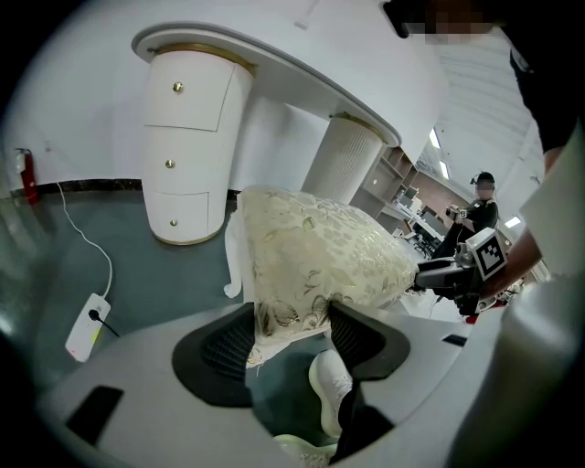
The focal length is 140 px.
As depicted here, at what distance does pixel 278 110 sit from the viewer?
0.649 metres

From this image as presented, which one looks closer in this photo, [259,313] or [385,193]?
[259,313]

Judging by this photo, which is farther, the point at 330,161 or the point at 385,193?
the point at 385,193

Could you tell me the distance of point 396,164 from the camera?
3.829ft

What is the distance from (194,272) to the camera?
1.432 ft

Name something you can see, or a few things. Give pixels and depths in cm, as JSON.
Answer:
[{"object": "white dressing table", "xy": [186, 146], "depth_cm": 31.4}]

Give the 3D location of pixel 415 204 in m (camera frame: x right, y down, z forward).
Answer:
(2.806, -0.686, 2.525)

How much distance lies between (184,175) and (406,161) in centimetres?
196.6

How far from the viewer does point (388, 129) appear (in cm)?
41.5

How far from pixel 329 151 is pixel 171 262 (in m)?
0.810

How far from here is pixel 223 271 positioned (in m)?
0.496

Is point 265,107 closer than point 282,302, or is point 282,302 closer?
point 282,302

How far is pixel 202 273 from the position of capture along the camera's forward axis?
449 mm

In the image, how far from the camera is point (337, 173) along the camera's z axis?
0.583 m

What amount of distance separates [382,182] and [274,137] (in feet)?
4.142

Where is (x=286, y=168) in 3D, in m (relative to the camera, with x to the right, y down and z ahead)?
(-0.047, -0.462, 0.917)

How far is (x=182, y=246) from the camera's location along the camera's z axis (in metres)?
0.492

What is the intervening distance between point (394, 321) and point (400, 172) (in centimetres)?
189.1
